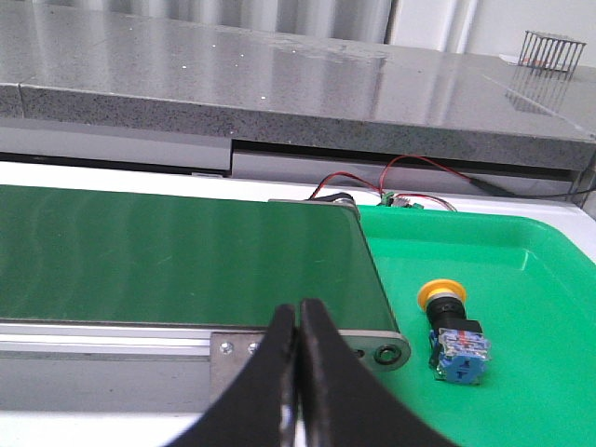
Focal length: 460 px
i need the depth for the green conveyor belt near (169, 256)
0.304 m
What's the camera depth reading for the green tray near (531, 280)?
0.443 m
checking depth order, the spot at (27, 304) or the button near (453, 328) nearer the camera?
the spot at (27, 304)
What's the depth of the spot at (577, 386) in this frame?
0.331 m
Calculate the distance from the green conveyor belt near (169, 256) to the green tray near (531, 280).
0.341 m
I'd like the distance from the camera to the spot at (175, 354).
0.257 m
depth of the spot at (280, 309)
0.108 m
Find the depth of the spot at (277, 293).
0.283 m
